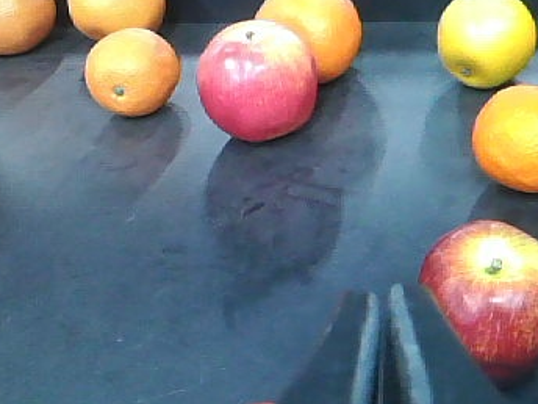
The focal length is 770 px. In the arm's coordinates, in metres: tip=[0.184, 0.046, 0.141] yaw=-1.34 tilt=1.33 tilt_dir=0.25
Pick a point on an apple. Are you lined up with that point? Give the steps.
Apple: pixel (494, 296)
Going straight down, the gripper lands: below the image
Gap right in the image ≈ 0.042 m
Gap up in the image ≈ 0.170 m
Image right, in the arm's axes = (cos(yaw), sin(yaw)) = (cos(-1.34), sin(-1.34)) = (0.229, -0.973)
Image up, in the arm's axes = (-sin(yaw), cos(yaw)) = (0.973, 0.229)
Move = gap right × image right + gap up × image up = 0.042 × (0.229, -0.973) + 0.170 × (0.973, 0.229) = (0.175, -0.002) m
Target = tip + move = (0.184, 0.046) + (0.175, -0.002) = (0.359, 0.044) m
Length of the move = √(0.175² + (-0.002)²) = 0.175 m
Lined up (within 0.02 m)? 0.175 ≥ 0.02, so no
